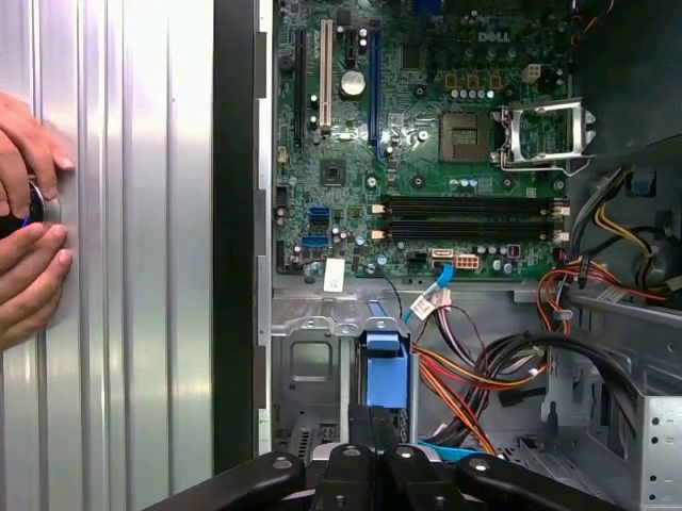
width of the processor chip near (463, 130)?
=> Somewhere near 39 mm.
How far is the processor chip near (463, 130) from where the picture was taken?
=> Looks like 353 mm.
